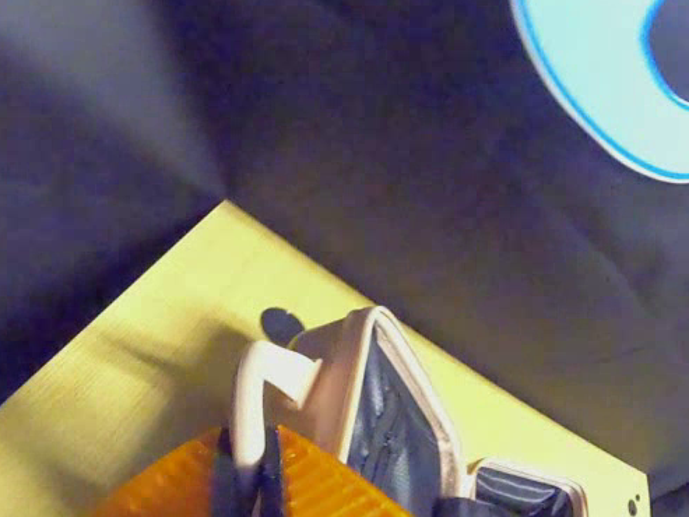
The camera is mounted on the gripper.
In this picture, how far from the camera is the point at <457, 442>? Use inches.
14.3 inches.
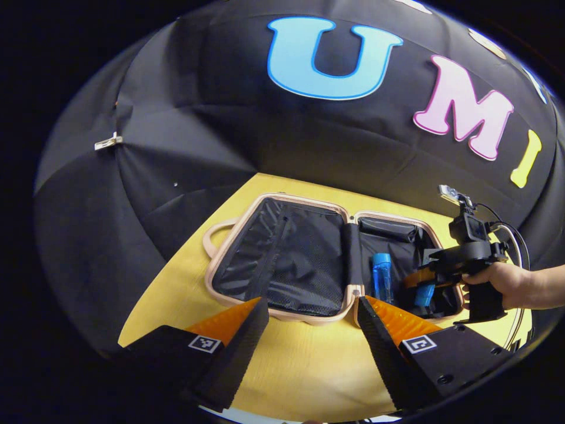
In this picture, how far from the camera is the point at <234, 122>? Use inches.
19.9 inches.
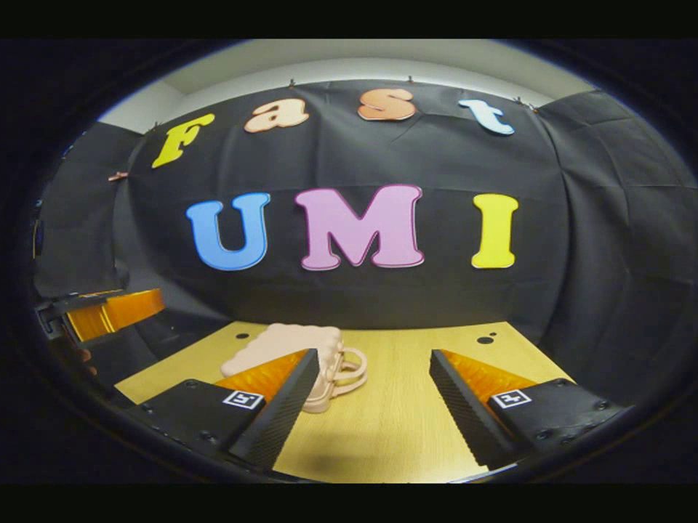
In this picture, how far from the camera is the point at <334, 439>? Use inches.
10.6 inches.
